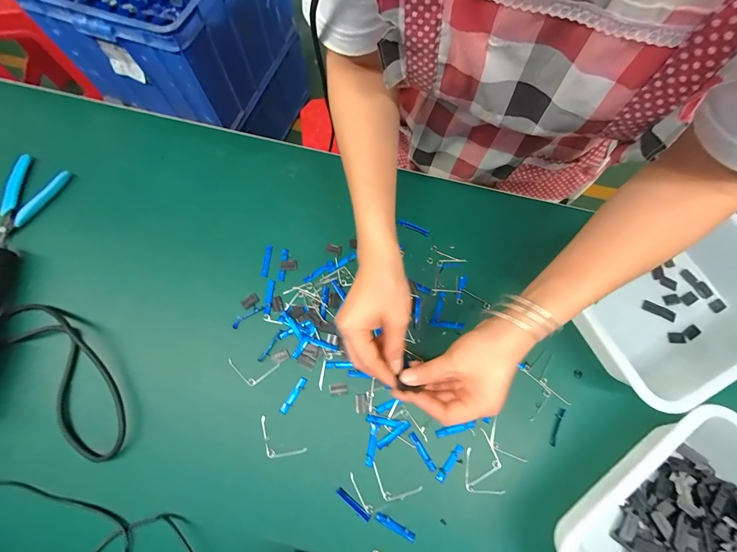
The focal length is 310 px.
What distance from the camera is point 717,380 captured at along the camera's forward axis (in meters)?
0.330

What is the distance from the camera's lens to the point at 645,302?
41.3 centimetres

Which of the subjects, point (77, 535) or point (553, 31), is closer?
point (553, 31)

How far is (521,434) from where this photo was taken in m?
0.364

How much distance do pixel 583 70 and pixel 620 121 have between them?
0.050 metres

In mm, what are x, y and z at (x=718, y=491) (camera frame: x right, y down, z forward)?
(381, 234, 340)

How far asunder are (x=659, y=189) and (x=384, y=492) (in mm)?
396

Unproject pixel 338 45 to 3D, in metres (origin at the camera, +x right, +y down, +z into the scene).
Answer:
(-0.028, -0.213, 0.289)

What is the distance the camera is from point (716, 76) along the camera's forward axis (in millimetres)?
174

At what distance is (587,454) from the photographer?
14.07 inches

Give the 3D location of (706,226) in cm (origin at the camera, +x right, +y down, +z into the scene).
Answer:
(28.3, -4.2, 26.2)

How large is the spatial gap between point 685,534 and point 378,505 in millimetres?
318

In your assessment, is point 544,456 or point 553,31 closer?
point 553,31

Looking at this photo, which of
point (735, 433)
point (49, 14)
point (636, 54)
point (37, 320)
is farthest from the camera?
point (49, 14)

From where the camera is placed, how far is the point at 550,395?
37.7 cm

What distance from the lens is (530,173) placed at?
1.419ft

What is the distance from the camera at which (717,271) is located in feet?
1.416

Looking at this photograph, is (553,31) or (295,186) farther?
(295,186)

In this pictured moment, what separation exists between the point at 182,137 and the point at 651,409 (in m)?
0.717

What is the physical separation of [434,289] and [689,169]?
0.847 ft

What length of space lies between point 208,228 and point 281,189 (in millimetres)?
124

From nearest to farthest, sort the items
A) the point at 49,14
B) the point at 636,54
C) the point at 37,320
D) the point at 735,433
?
1. the point at 636,54
2. the point at 735,433
3. the point at 37,320
4. the point at 49,14

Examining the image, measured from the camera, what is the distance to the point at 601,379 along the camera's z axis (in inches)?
15.27
